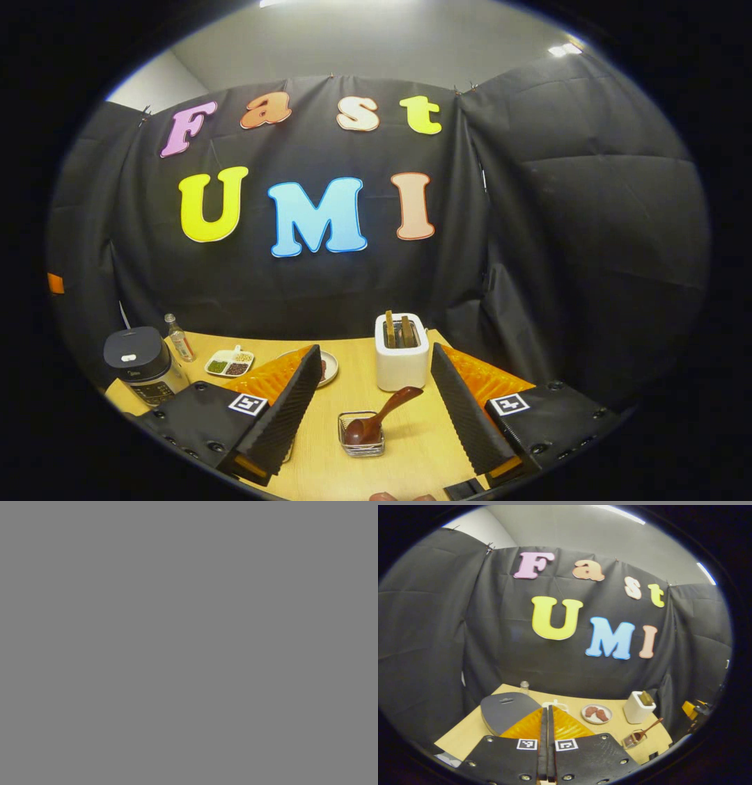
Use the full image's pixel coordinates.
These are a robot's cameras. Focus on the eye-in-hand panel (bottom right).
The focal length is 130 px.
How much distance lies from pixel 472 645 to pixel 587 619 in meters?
0.923

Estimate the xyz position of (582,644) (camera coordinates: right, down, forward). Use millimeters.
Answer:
(132, -2, 915)

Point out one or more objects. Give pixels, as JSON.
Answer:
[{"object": "spoon", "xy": [653, 725]}]

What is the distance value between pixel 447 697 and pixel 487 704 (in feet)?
1.963

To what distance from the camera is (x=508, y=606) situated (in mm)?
839

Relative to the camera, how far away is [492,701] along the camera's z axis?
1.258ft

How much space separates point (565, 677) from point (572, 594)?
72.0cm

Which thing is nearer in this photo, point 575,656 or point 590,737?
point 590,737

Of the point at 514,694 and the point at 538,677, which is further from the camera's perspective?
the point at 538,677

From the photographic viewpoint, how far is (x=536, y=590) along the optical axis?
845 mm

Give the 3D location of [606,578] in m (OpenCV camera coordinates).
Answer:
(0.371, -0.632, 0.870)

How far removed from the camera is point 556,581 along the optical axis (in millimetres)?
848

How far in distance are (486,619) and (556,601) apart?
1.815 ft

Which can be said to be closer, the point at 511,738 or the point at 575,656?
the point at 511,738

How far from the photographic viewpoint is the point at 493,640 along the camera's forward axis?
833 millimetres

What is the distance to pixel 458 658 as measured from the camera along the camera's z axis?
2.208 ft

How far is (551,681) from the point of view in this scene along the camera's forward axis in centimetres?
93.1

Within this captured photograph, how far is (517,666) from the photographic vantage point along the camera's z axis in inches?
35.36
